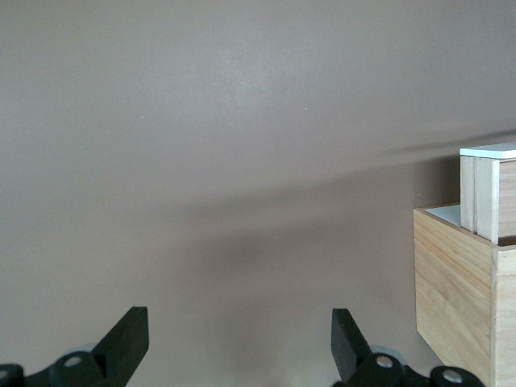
How far must the end effector move forward until its tips are level with the box near [463, 290]?

about 26.8 centimetres

Sideways distance, fingertips to the box near [463, 290]?

29.9 centimetres to the right

